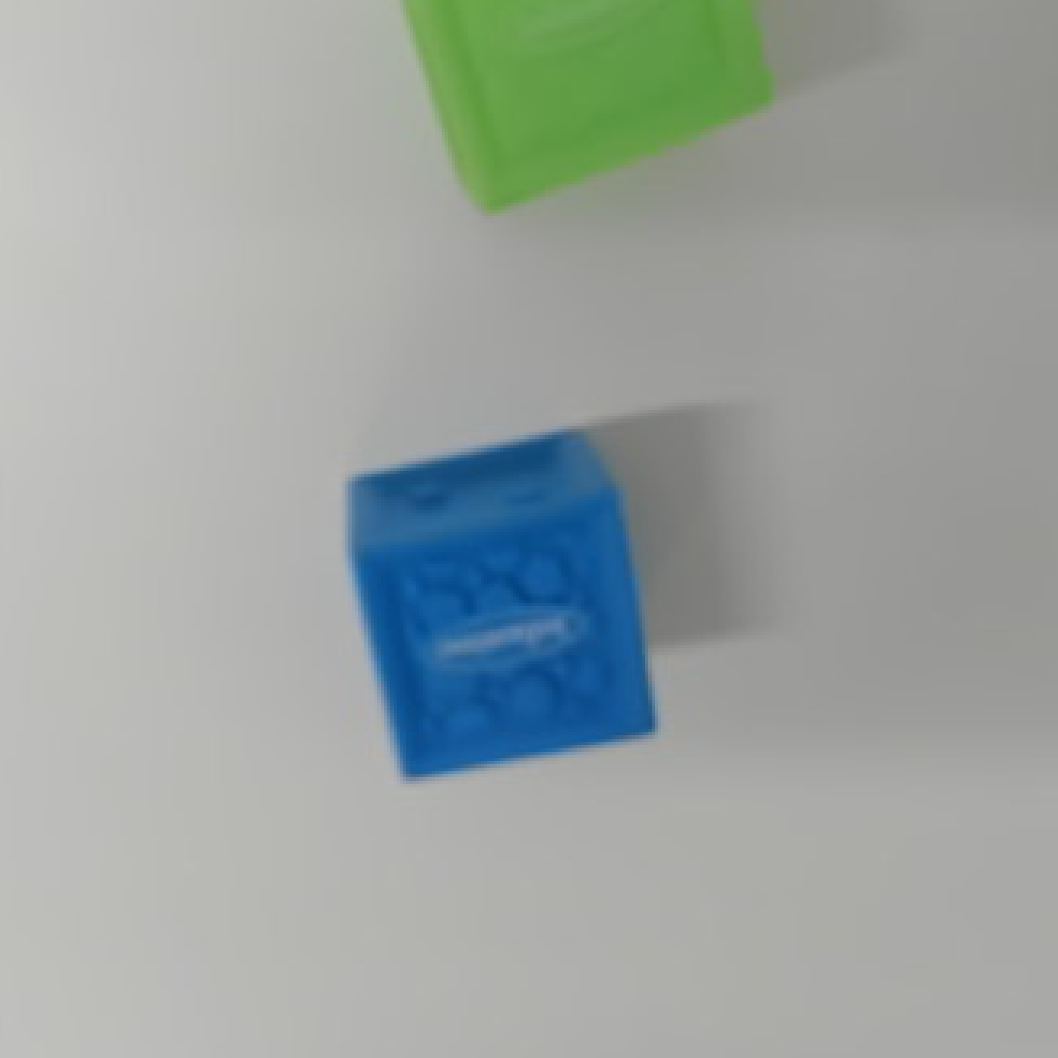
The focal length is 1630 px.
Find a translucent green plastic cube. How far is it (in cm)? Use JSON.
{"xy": [585, 33], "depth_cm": 28.2}
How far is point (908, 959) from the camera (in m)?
0.406
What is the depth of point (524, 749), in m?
0.334
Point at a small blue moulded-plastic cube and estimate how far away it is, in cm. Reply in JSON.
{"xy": [498, 591], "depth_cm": 32.3}
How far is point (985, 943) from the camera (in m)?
0.404
